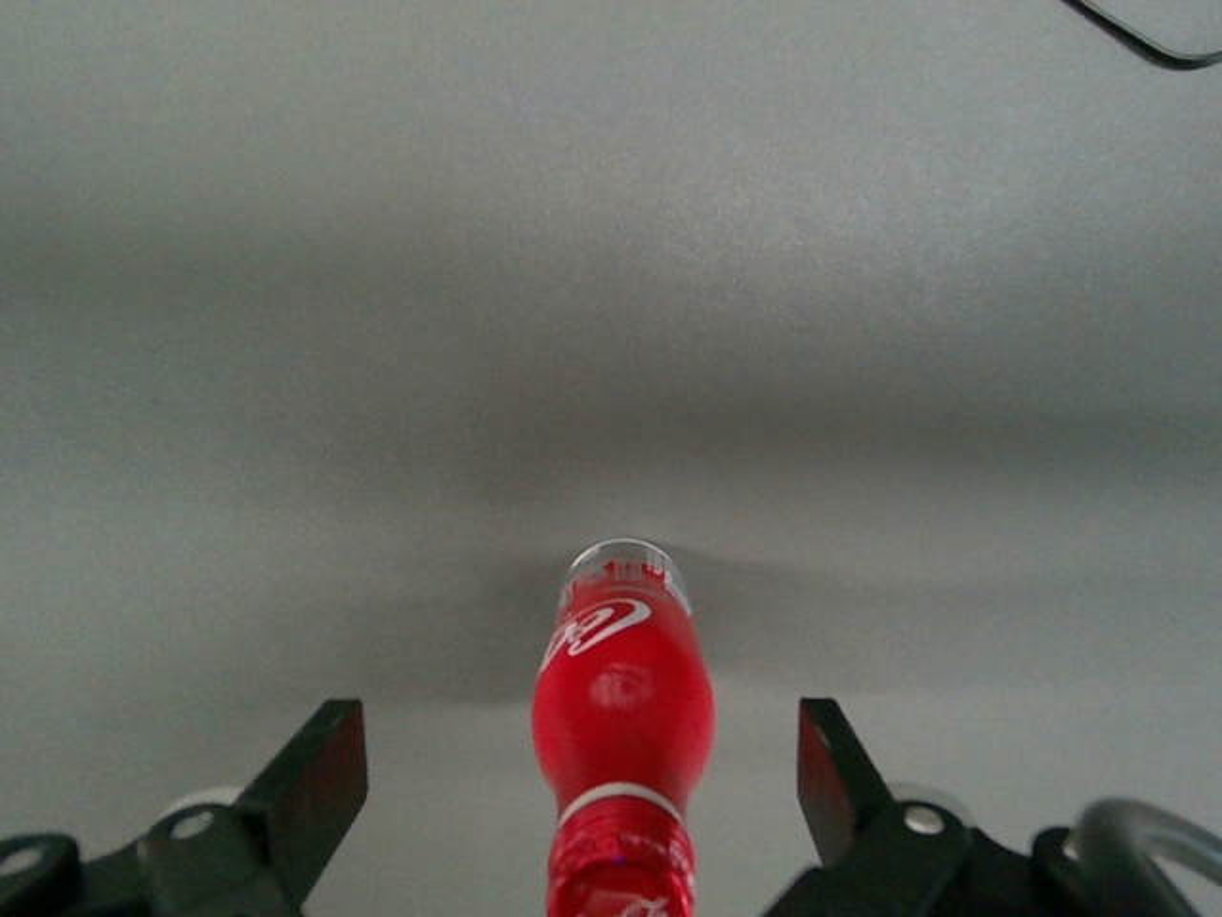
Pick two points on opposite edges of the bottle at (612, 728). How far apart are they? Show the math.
Physical size ≈ 4.6 cm
Opposite edges: (531, 728), (715, 728)
Size in the image = 715 - 531 = 184 px
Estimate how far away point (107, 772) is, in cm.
31.1
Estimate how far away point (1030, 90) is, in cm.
28.1
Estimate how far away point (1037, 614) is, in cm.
30.5
